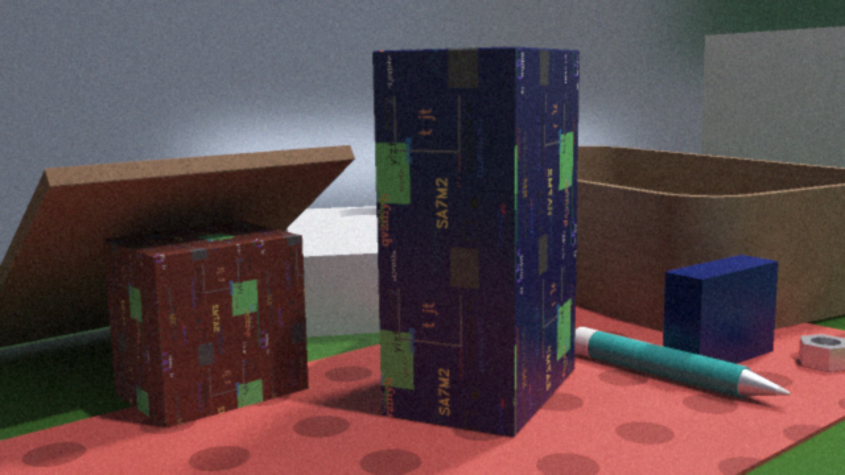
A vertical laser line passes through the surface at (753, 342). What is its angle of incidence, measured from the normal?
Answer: 90 degrees
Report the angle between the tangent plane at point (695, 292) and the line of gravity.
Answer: 0 degrees
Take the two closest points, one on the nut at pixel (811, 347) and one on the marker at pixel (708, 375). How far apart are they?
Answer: 0.061 meters
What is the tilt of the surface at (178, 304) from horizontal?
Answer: 90 degrees
